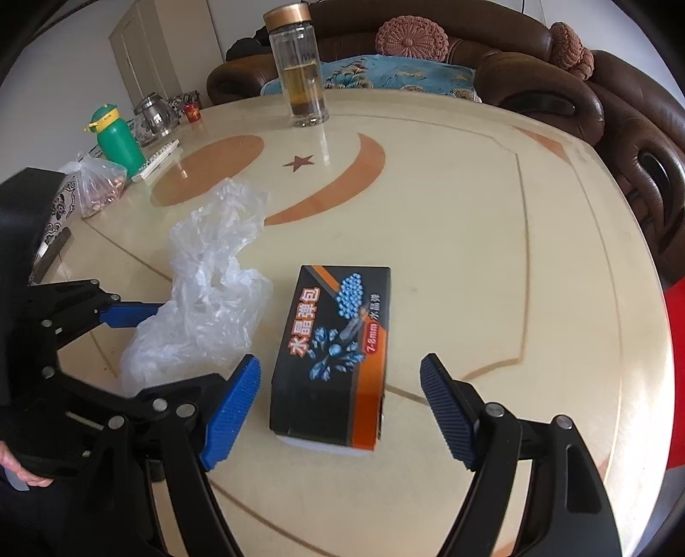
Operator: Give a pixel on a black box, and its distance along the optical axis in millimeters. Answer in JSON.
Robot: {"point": [332, 355], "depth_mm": 116}
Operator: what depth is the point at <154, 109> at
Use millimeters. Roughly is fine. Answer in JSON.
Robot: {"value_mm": 459}
